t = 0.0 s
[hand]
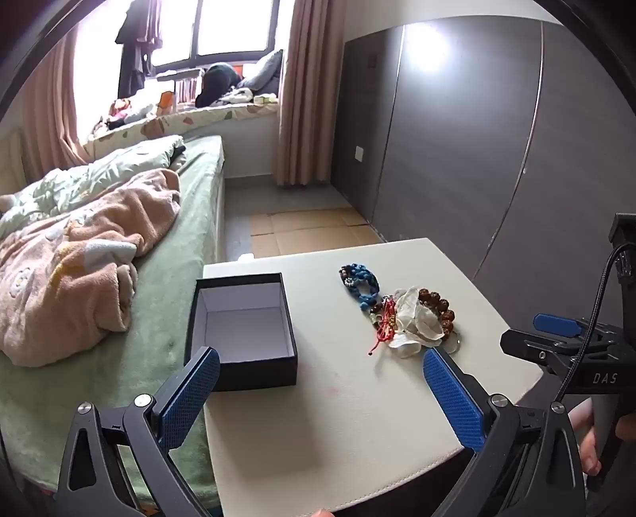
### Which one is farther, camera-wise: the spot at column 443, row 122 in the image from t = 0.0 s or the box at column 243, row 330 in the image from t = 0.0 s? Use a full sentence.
Comparing the box at column 243, row 330 in the image from t = 0.0 s and the spot at column 443, row 122 in the image from t = 0.0 s, the more distant object is the spot at column 443, row 122 in the image from t = 0.0 s.

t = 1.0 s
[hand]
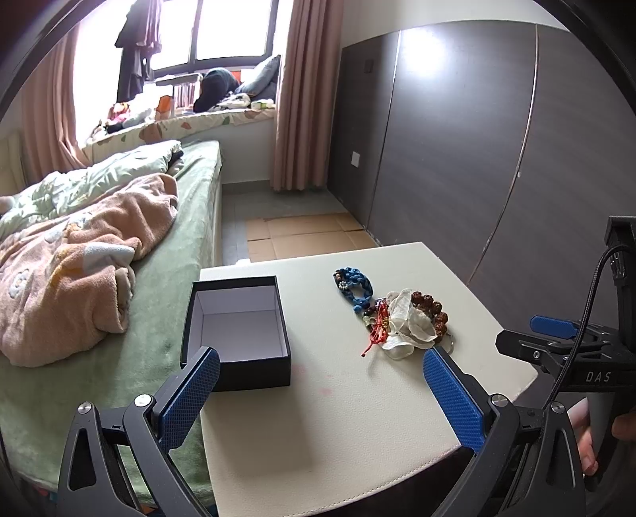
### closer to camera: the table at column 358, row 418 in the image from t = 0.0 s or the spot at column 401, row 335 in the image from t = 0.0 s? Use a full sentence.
Comparing the table at column 358, row 418 in the image from t = 0.0 s and the spot at column 401, row 335 in the image from t = 0.0 s, the smaller distance from the camera belongs to the table at column 358, row 418 in the image from t = 0.0 s.

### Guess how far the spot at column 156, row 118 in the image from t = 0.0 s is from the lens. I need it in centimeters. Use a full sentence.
The spot at column 156, row 118 in the image from t = 0.0 s sits 112.3 cm from the camera.

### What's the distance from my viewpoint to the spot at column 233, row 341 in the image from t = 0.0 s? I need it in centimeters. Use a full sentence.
The range from the camera to the spot at column 233, row 341 in the image from t = 0.0 s is 27.0 cm.

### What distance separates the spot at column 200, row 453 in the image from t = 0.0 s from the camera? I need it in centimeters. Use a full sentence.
The depth of the spot at column 200, row 453 in the image from t = 0.0 s is 16.8 cm.

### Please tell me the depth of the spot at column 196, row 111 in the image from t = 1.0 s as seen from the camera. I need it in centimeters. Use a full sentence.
The scene depth at the spot at column 196, row 111 in the image from t = 1.0 s is 133.5 cm.

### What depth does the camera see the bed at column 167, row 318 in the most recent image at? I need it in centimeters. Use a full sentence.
From where the picture was taken, the bed at column 167, row 318 in the most recent image is about 28.9 cm away.

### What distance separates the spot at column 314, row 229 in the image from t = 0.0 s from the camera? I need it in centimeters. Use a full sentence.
Looking through the camera, the spot at column 314, row 229 in the image from t = 0.0 s is about 133.2 cm away.

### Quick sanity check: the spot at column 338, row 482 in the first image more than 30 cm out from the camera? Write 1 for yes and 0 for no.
0

